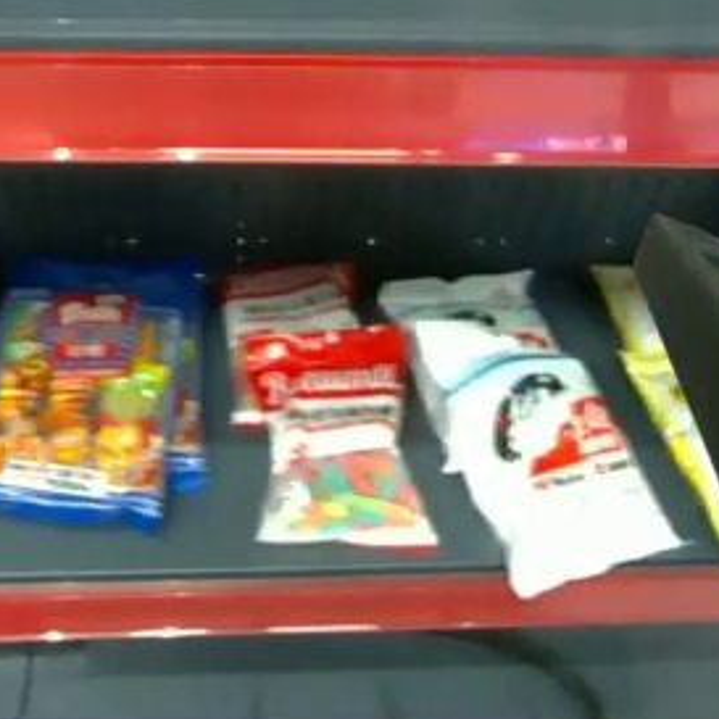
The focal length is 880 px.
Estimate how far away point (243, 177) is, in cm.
63.1
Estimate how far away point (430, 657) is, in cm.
80.3
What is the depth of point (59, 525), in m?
0.536
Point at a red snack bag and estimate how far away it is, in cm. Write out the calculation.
Position in the image: (327, 377)
Opposite edges: (329, 329), (347, 541)
Size in pixels = √((347 − 329)² + (541 − 329)²) = 213 px
True size ≈ 14.4 cm
Depth = focal length × true size / size in pixels = 880 × 14.4 / 213 = 59.5 cm
